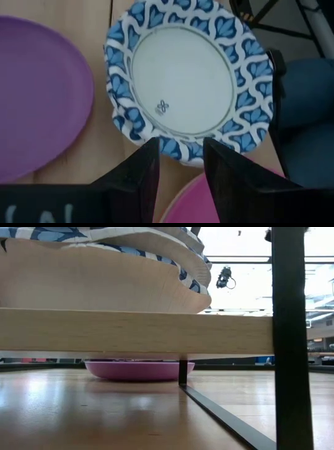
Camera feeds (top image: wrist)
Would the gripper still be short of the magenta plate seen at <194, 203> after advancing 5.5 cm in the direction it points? Yes
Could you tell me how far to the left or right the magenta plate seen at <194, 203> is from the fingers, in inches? 0.8 right
